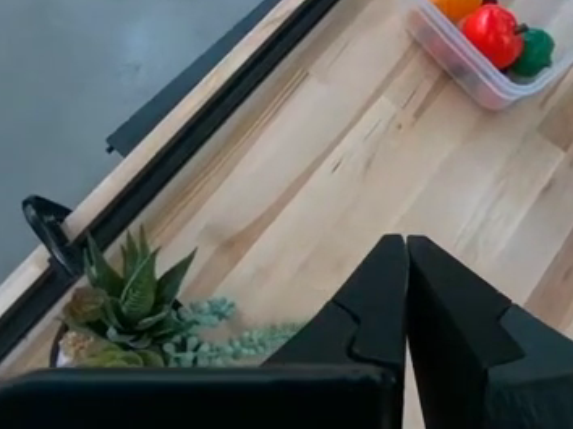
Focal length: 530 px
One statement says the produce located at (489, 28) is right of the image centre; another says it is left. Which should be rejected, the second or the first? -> The second
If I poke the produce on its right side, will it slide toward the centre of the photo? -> Yes
